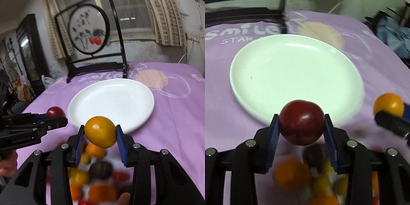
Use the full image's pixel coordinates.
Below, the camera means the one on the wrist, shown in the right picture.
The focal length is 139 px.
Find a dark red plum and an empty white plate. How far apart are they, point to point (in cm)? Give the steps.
Dark red plum: pixel (302, 122), depth ≈ 9.3 cm
Empty white plate: pixel (278, 65), depth ≈ 29.0 cm
Difference in the image plane ≈ 7.9 cm
Depth difference = 29.0 − 9.3 = 19.7 cm
Distance = √(difference in the image plane² + depth difference²) = √(7.9² + 19.7²) = 21.2 cm
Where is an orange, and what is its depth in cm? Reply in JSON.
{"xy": [388, 104], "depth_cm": 11.8}
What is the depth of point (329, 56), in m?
0.33
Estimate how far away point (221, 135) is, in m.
0.17
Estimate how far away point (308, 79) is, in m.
0.28
